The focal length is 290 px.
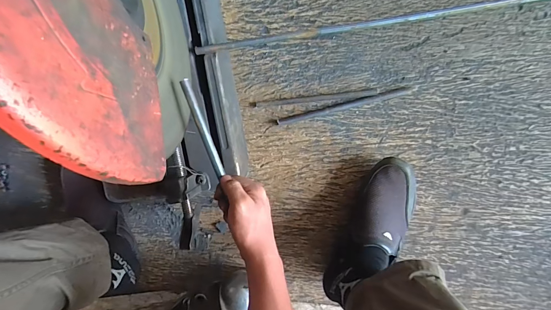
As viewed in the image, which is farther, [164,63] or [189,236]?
[189,236]

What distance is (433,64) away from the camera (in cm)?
51.5

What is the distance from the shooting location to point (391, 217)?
0.497 metres

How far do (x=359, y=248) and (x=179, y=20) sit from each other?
451mm

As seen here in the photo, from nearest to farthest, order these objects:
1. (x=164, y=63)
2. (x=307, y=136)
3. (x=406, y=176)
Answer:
(x=164, y=63) < (x=406, y=176) < (x=307, y=136)

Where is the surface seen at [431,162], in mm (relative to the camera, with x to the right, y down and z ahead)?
(289, 14, 534)

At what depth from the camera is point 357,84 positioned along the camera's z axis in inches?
20.91

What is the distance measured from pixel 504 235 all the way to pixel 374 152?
0.281 m

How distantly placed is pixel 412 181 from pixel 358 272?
185mm

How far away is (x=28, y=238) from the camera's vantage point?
0.400m

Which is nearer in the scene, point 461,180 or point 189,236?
point 189,236

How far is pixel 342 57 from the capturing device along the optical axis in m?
0.528

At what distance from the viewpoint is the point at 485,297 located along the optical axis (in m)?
0.550

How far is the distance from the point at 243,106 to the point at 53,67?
0.394m

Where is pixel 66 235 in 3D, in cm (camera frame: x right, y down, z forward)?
(-31.9, 12.3, 44.0)

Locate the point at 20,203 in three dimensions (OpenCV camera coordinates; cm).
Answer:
(-54.0, 10.3, 61.0)

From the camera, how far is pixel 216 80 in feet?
1.592

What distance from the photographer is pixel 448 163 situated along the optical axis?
531 millimetres

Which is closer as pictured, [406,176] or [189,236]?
[189,236]

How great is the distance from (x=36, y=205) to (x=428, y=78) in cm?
82.4

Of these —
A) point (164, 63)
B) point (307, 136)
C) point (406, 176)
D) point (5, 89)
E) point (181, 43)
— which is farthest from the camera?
point (307, 136)

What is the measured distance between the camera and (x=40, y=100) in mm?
159

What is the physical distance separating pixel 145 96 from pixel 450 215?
0.554m
